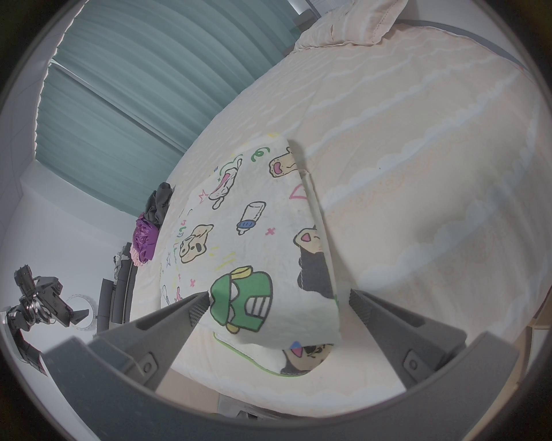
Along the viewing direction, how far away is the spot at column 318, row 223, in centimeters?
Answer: It's about 12.0 cm away.
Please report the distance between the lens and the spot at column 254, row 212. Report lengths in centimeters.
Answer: 13.6 cm, roughly.
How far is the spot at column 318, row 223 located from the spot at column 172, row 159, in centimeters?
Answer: Somewhere around 194.9 cm.
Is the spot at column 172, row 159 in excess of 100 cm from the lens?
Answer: yes
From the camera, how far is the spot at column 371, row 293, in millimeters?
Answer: Close to 80 mm.
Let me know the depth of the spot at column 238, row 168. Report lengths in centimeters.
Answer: Close to 15.8 cm.
